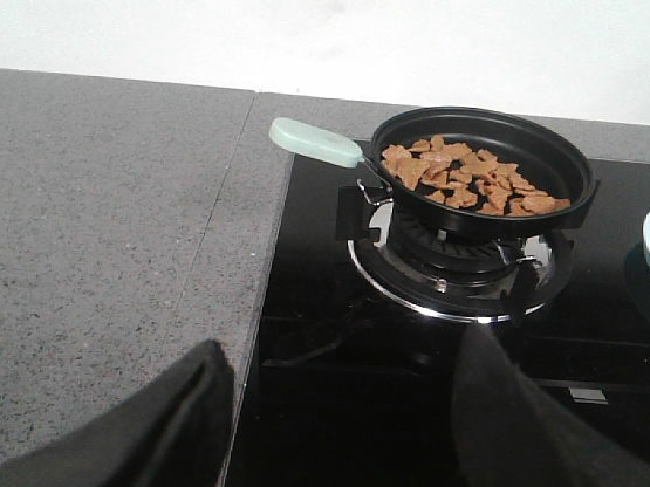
In this image, the depth of the pale mint handle at pixel <303, 139> is roughly thirty-seven centimetres.
Based on the photo, the length of the pale mint handle at pixel <303, 139> is estimated at six centimetres.
